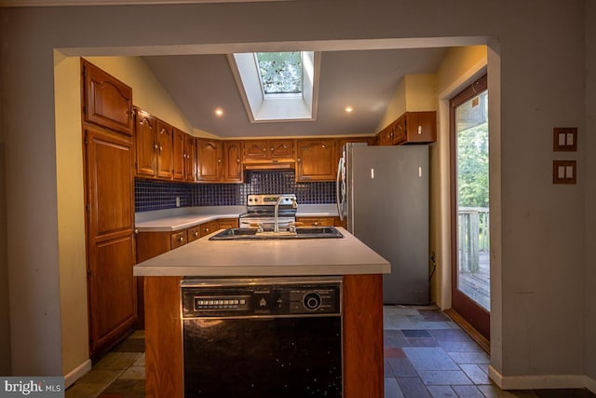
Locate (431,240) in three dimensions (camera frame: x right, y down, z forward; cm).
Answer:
(140, 43, 333)

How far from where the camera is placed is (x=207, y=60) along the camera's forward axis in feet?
10.6

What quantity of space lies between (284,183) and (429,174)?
2237 millimetres

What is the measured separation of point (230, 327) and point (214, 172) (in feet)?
11.4

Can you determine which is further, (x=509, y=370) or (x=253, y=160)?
(x=253, y=160)

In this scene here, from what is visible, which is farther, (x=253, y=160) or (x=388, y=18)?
(x=253, y=160)

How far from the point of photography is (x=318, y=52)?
3.05m

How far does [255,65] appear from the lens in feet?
13.1

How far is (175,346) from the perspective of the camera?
133 cm

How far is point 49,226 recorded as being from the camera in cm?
187

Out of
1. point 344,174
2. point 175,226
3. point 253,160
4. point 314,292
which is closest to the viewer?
point 314,292

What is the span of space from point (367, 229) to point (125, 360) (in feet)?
7.85

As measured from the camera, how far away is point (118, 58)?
8.60 ft

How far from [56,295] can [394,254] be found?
111 inches

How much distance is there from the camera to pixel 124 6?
6.06 ft

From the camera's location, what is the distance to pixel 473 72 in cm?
243

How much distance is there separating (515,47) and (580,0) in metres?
0.45

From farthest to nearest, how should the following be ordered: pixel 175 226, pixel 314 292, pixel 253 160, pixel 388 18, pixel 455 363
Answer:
pixel 253 160
pixel 175 226
pixel 455 363
pixel 388 18
pixel 314 292

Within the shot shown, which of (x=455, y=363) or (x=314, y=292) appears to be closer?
(x=314, y=292)

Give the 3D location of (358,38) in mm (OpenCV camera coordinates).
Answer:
(349, -929, 1840)

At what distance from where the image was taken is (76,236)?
2.00m

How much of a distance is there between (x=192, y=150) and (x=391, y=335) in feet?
10.8

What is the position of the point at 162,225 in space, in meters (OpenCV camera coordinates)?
(-1.24, 0.24, 2.90)
